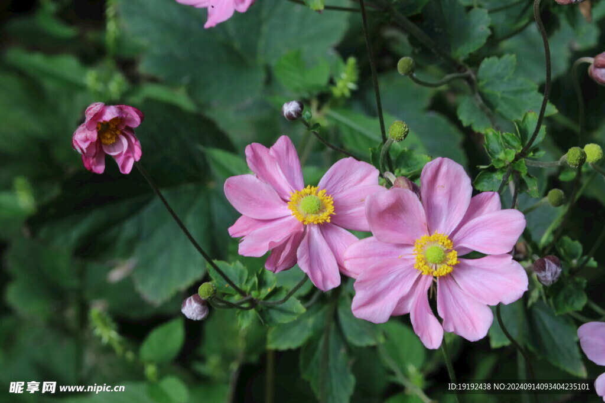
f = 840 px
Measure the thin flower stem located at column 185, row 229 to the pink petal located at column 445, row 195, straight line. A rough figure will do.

86 millimetres

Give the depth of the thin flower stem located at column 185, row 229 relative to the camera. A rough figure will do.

279 millimetres

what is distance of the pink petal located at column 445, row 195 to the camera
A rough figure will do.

269 millimetres

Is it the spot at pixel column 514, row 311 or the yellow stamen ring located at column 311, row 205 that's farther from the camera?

the spot at pixel column 514, row 311

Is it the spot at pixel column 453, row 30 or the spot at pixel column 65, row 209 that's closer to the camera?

the spot at pixel column 453, row 30

